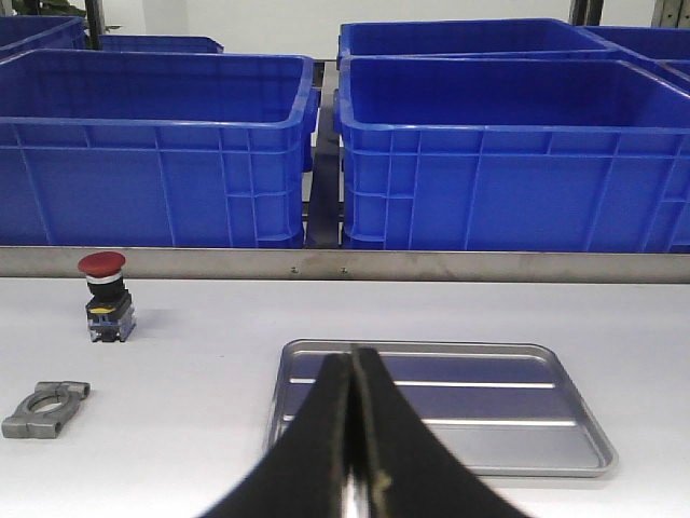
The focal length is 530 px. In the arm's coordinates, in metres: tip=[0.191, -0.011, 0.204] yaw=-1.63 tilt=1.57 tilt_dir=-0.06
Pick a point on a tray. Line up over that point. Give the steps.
Tray: at (501, 404)
Where the gripper would land: below the picture
Offset right in the picture ≈ 0.121 m
Offset up in the picture ≈ 0.248 m
Picture right, in the arm's axes = (cos(yaw), sin(yaw)) = (cos(-1.63), sin(-1.63)) = (-0.059, -0.998)
Picture up, in the arm's axes = (-sin(yaw), cos(yaw)) = (0.998, -0.059)
Move = offset right * picture right + offset up * picture up = 0.121 * (-0.059, -0.998) + 0.248 * (0.998, -0.059) = (0.240, -0.135) m
Target = tip + move = (0.191, -0.011) + (0.240, -0.135) = (0.431, -0.146) m
Distance to move = sqrt(0.240^2 + (-0.135)^2) = 0.275 m
Lined up before moving (within 0.02 m)? 0.275 >= 0.02, so no
